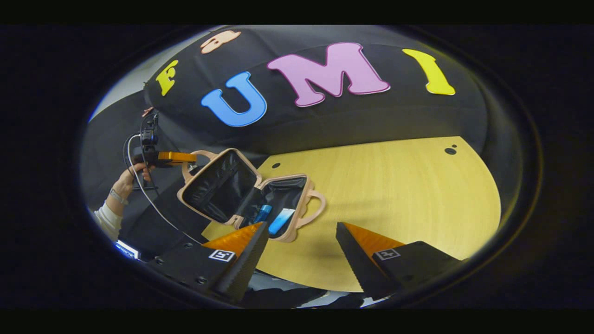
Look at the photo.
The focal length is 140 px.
### Of the point at [266, 266] and the point at [328, 92], which lies nearer to the camera?
point at [266, 266]

### What's the distance to the point at [311, 136] from the camera position (mm)?
622

### Can you measure the point at [328, 92] to the point at [266, 266] (mm)?
689

### Estimate the real-world distance between the point at [311, 136] and the point at [374, 134]. Report lengths in mm.
292

